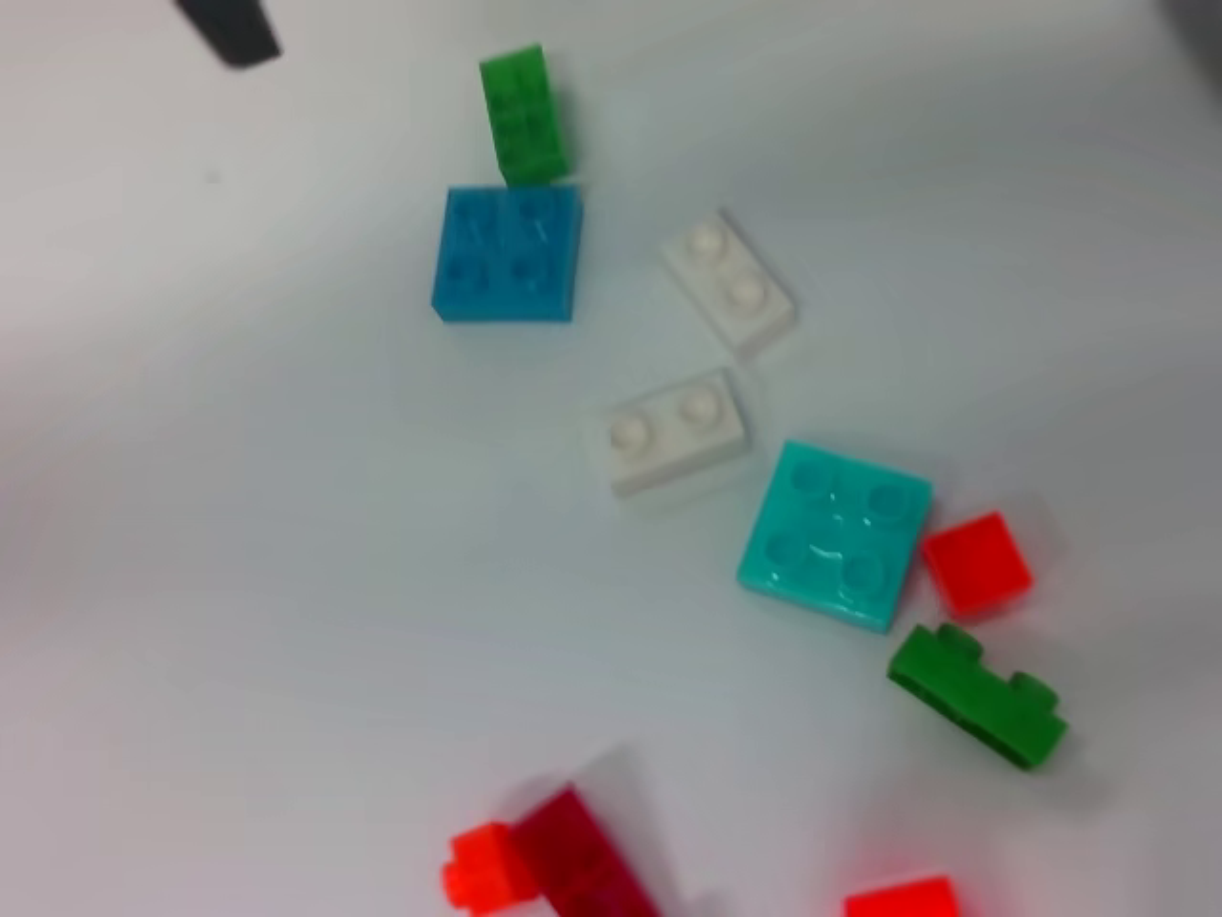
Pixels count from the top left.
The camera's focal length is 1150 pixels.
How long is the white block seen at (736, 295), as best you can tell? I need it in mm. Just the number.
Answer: 32
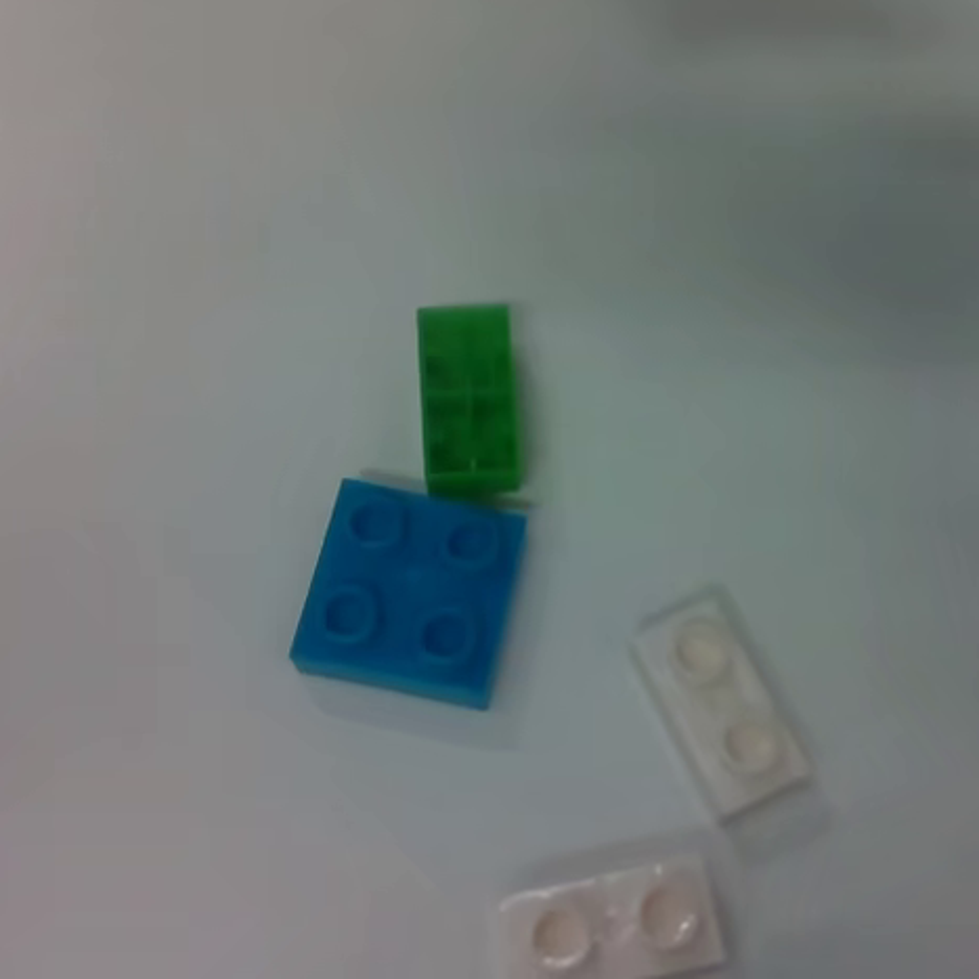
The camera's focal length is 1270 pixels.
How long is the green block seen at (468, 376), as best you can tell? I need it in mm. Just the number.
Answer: 33
